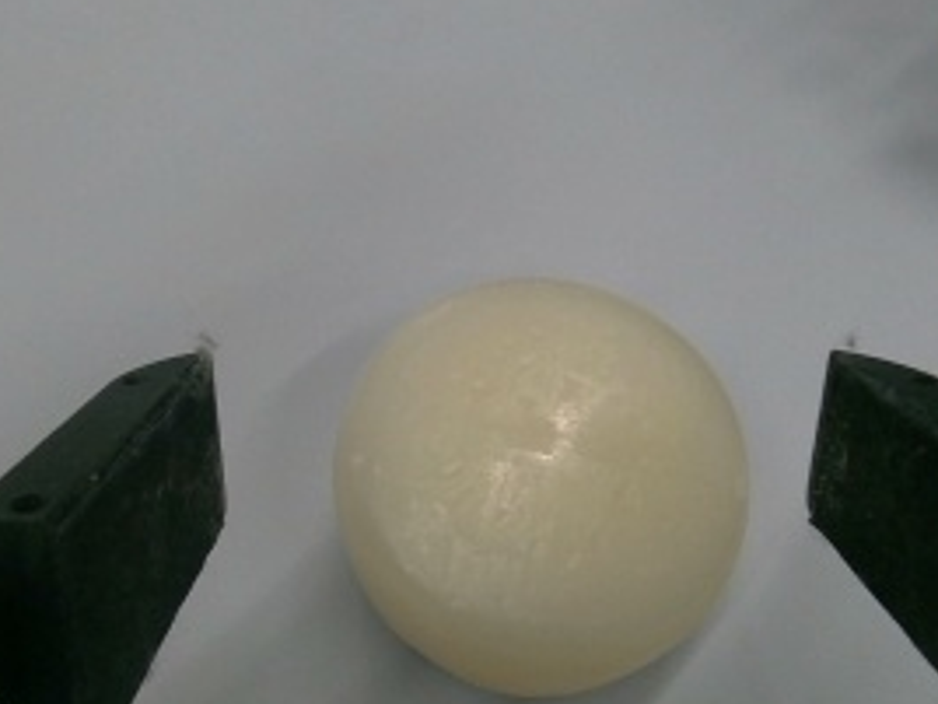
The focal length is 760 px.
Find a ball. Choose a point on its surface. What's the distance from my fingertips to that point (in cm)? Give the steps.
Where the fingertips would meet: at (502, 401), depth ≈ 11.4 cm
Ball: at (544, 488), depth ≈ 10.9 cm
Forward = object depth − fingertip depth = 10.9 − 11.4 = -0.5 cm
Right of the fingertips ≈ 0.6 cm
Down from the fingertips ≈ 1.2 cm
Straight-line distance = √(forward² + right² + down²) = √((-0.5)² + 0.6² + 1.2²) = 1.4 cm
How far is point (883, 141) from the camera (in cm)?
20.1
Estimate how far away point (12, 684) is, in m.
0.07
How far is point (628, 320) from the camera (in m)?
0.13
